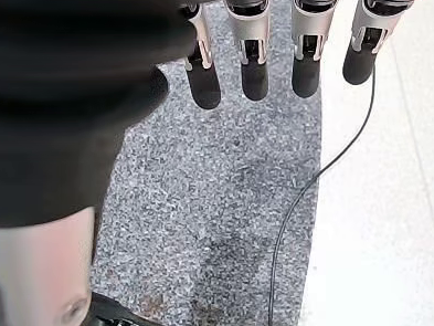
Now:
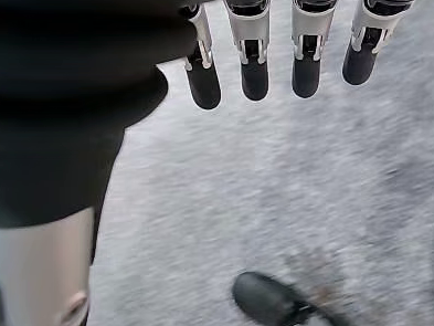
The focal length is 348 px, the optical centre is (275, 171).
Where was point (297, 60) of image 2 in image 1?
on the gripper
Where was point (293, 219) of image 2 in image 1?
[121, 218]
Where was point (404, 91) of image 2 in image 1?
hidden
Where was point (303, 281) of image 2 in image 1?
[126, 290]
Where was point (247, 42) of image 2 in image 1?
on the gripper
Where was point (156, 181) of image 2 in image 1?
out of view
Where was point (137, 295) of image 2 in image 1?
out of view
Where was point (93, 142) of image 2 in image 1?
on the gripper
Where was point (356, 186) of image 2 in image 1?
[200, 181]
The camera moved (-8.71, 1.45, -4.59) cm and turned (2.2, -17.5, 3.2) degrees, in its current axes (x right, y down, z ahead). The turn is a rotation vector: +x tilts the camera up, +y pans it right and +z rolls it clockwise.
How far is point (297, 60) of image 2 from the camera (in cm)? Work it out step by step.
In image 1: it moves with the camera, so can't triangulate
Depth by eye ≈ 18.3 cm
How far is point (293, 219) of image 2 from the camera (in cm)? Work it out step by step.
In image 1: (121, 218)
Lens distortion: small
Corrected for the turn = (121, 218) rotated by (-2.2, 17.5, -3.2) degrees = (239, 233)
Disparity in x = 239 - 293 = -54 px
Pixels from centre = 239 - 275 = -36 px
Depth = (focal length × move right - pixels from centre × move ahead) / disparity = (348 × (-8.71) - (-36) × (-4.59)) / (-54) = (-3031.08 - 165.24) / (-54) = -3196.32 / (-54) = 59.2 cm
